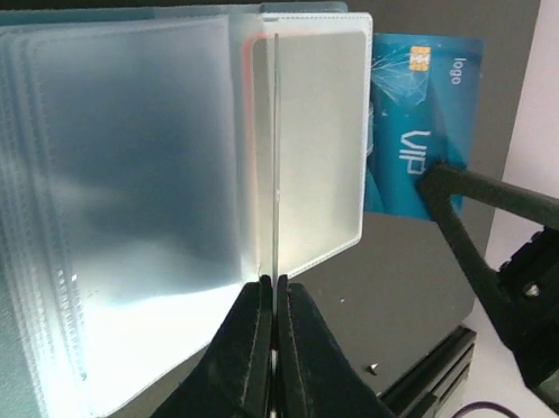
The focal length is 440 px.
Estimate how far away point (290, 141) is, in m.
0.14
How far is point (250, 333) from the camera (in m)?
0.07
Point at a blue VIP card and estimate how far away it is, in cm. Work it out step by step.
Location: (416, 119)
Edge pixels: (416, 218), (429, 36)
Size in pixels = sqrt((429 - 416)^2 + (218 - 36)^2) = 182 px
Actual size: about 8.4 cm
Depth = focal length * actual size / size in pixels = 440 * 8.4 / 182 = 20.3 cm
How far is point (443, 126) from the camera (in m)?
0.20
